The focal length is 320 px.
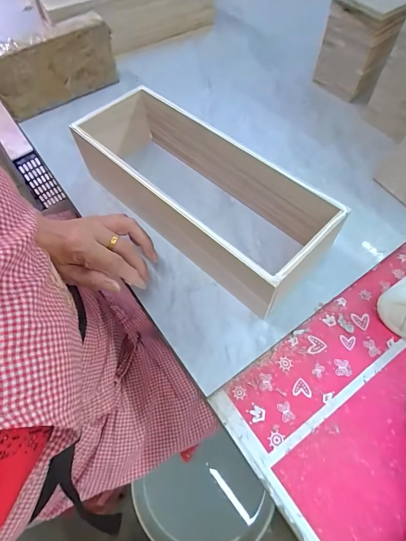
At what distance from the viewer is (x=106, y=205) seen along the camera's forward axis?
46.4cm

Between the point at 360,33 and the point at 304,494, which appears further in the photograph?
the point at 360,33

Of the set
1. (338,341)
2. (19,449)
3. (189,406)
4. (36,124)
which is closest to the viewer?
(19,449)

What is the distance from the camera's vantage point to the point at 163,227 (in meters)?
0.410

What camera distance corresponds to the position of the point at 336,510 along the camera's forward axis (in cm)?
28.7

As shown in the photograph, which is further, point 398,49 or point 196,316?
point 398,49

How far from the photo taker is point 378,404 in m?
0.332

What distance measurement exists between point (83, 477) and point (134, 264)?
24.6 cm

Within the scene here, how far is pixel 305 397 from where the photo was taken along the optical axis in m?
0.333

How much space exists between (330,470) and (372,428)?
6.1cm

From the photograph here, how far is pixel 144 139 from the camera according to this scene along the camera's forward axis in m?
0.520

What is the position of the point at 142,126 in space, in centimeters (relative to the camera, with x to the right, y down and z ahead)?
(-9.6, -22.8, 49.9)

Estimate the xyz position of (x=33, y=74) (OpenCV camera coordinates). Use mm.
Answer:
(-273, -315, 510)

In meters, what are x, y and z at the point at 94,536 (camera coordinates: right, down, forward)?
(-0.284, 0.695, 0.828)

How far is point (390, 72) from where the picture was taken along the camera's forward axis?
469mm

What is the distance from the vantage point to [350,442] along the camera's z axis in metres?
0.312

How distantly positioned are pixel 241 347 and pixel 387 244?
0.251 metres

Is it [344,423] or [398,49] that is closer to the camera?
[344,423]

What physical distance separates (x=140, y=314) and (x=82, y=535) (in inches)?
26.90

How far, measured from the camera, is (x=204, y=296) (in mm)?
382

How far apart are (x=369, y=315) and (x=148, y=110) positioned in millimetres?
412

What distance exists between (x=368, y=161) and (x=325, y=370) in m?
0.323

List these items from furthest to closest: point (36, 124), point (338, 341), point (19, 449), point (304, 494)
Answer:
1. point (36, 124)
2. point (338, 341)
3. point (304, 494)
4. point (19, 449)
